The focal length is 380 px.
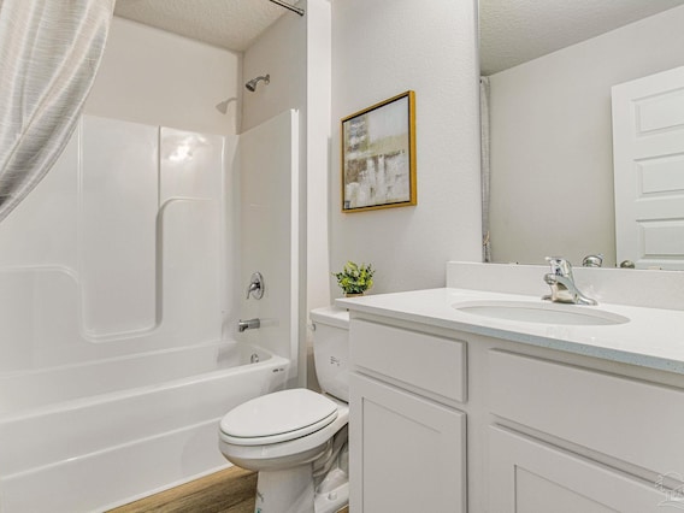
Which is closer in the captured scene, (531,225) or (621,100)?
(621,100)

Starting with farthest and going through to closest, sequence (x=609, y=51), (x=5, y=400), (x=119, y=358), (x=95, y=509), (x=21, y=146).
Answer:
(x=119, y=358) > (x=5, y=400) > (x=95, y=509) > (x=609, y=51) > (x=21, y=146)

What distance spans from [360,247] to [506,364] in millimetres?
1200

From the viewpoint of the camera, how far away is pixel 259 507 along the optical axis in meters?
1.38

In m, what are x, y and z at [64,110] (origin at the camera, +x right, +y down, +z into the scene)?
(-0.74, -0.39, 1.00)

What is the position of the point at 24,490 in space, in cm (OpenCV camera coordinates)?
(-111, 82, 131)

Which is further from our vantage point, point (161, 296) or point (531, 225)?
point (161, 296)

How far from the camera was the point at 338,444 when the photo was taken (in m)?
1.58

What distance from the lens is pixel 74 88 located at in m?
1.01

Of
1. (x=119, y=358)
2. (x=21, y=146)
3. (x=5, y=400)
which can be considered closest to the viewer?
(x=21, y=146)

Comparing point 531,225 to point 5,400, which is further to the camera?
point 5,400

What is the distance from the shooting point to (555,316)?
1.07 meters

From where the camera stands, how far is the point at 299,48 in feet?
6.87

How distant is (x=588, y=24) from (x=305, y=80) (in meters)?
1.32

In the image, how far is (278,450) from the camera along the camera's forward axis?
124 centimetres

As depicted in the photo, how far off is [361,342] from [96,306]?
5.54 feet

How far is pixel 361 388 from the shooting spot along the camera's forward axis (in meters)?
1.09

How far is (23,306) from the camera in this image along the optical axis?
6.00ft

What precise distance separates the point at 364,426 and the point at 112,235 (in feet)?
5.89

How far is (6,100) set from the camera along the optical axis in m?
0.91

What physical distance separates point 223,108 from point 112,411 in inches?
78.9

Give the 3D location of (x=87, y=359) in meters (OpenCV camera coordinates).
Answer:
(-1.35, 0.54, 1.98)

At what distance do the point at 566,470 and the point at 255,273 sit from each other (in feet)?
6.13
